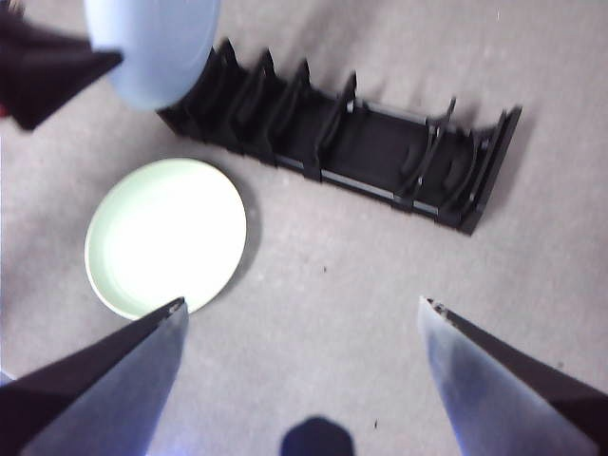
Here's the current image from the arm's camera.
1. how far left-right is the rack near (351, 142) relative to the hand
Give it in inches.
2.0 inches right
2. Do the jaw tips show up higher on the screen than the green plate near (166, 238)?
no
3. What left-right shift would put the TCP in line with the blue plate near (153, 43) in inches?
5.0 inches left
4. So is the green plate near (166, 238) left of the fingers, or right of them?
left
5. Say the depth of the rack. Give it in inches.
20.5 inches
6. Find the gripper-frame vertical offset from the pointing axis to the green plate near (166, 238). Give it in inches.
5.3 inches down
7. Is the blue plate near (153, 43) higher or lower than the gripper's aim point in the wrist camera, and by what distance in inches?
3.3 inches up
